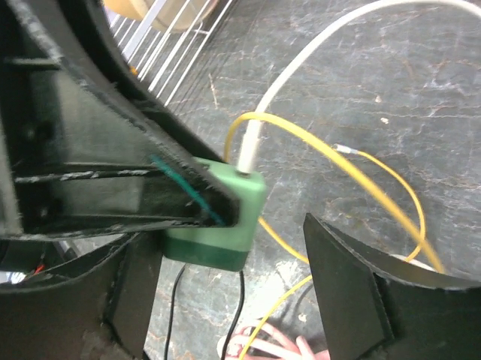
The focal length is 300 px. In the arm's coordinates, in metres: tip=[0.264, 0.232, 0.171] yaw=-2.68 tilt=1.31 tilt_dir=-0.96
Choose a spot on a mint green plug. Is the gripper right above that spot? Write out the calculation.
Mint green plug: pixel (219, 247)
Going straight down, the gripper lands at: (235, 221)
Gap right in the image ≈ 0.000 m
Gap up in the image ≈ -0.016 m
Image right, in the arm's axes = (cos(yaw), sin(yaw)) = (cos(-2.68), sin(-2.68)) = (-0.895, -0.445)
Image up, in the arm's axes = (-sin(yaw), cos(yaw)) = (0.445, -0.895)
Move = gap right · image right + gap up · image up = 0.000 · (-0.895, -0.445) + (-0.016) · (0.445, -0.895) = (-0.007, 0.014) m
Goal = tip + move = (0.264, 0.232) + (-0.007, 0.014) = (0.257, 0.246) m
Length of the move = √((-0.007)² + 0.014²) = 0.016 m
Lined up (within 0.02 m)? 0.016 < 0.02, so yes
